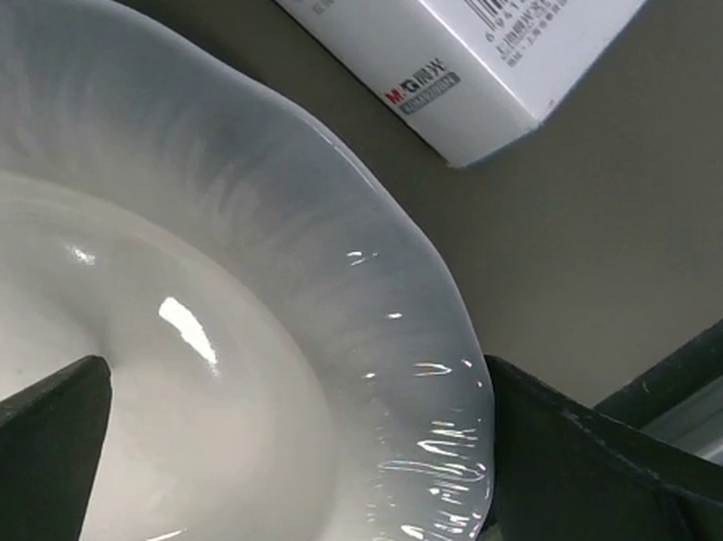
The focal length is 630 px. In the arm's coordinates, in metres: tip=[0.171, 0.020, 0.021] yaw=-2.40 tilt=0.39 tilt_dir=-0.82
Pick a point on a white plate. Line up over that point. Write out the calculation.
White plate: pixel (37, 185)
Spot straight below the gripper: (291, 368)
Gap right in the picture ~ -0.046 m
Gap up in the picture ~ 0.049 m
Picture right, in the arm's axes = (cos(yaw), sin(yaw)) = (cos(-2.40), sin(-2.40)) = (-0.737, -0.675)
Picture up, in the arm's axes = (-sin(yaw), cos(yaw)) = (0.675, -0.737)
Move = gap right * picture right + gap up * picture up = -0.046 * (-0.737, -0.675) + 0.049 * (0.675, -0.737) = (0.067, -0.005) m
Goal = tip + move = (0.171, 0.020) + (0.067, -0.005) = (0.238, 0.015) m
Length of the move = sqrt(0.067**2 + (-0.005)**2) = 0.067 m
Already lined up (within 0.02 m)? 0.067 >= 0.02, so no
